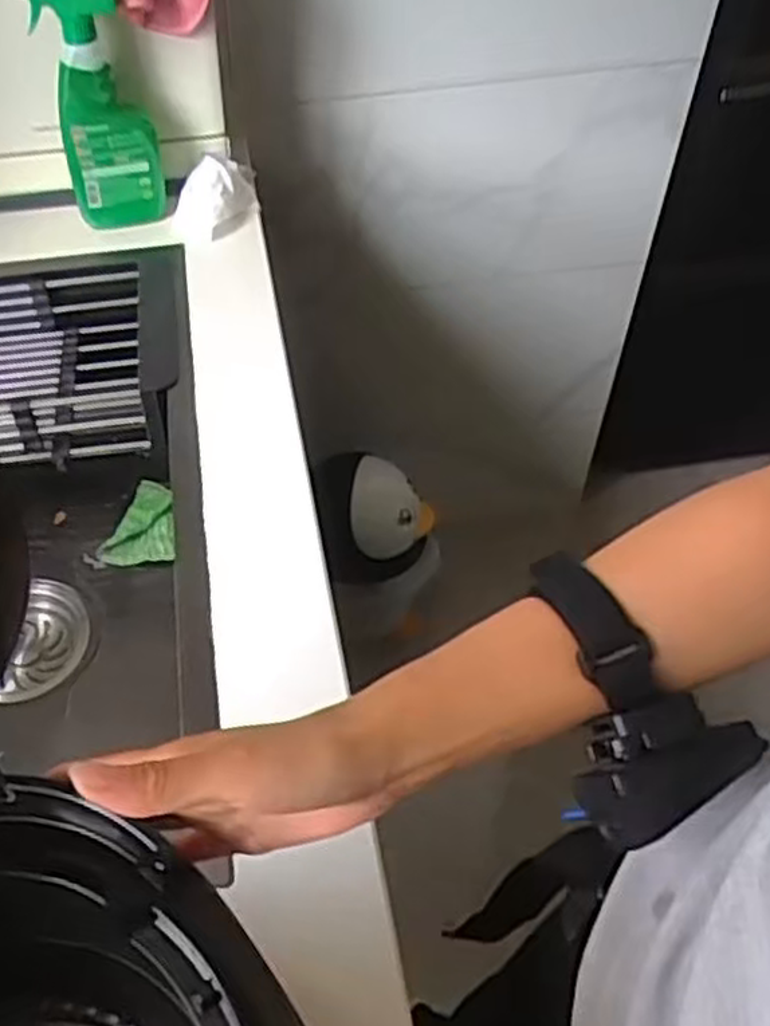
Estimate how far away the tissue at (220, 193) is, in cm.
101.2
